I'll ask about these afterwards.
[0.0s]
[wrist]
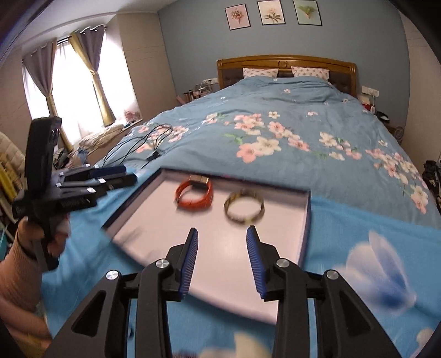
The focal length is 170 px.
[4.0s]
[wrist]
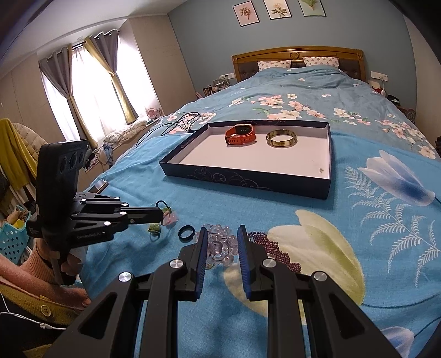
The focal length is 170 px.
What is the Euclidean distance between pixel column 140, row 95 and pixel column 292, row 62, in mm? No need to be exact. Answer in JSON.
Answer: {"value_mm": 2261}
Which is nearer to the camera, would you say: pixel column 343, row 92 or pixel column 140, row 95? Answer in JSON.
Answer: {"value": "pixel column 343, row 92"}
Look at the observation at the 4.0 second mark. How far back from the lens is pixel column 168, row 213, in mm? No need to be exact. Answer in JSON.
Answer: {"value_mm": 235}
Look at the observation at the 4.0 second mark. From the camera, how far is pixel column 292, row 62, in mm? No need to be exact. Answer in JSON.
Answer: {"value_mm": 1476}
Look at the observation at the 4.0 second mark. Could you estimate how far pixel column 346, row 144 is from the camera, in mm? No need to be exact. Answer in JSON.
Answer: {"value_mm": 243}
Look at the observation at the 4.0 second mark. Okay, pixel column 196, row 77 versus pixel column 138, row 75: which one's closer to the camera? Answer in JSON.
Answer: {"value": "pixel column 138, row 75"}
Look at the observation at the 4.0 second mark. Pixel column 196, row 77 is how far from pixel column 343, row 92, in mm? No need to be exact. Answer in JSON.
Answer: {"value_mm": 2484}
